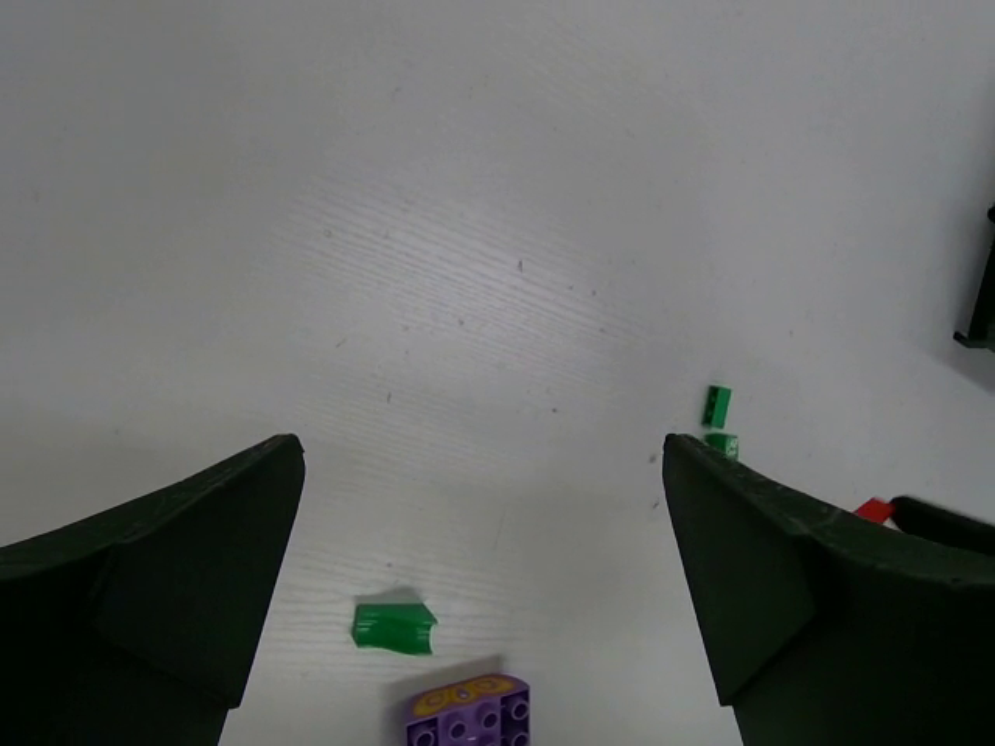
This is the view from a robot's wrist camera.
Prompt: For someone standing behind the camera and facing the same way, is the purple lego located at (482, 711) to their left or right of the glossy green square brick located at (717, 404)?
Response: left

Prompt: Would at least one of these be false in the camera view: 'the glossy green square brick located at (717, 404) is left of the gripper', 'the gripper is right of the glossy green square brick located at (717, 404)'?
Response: yes

